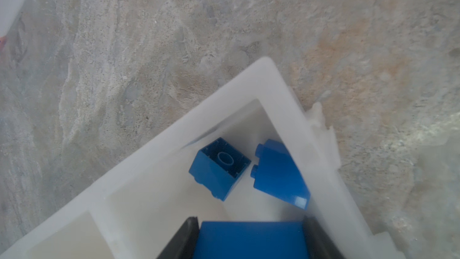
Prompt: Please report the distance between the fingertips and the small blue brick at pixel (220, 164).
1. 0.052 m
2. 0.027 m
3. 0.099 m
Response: 1. 0.052 m

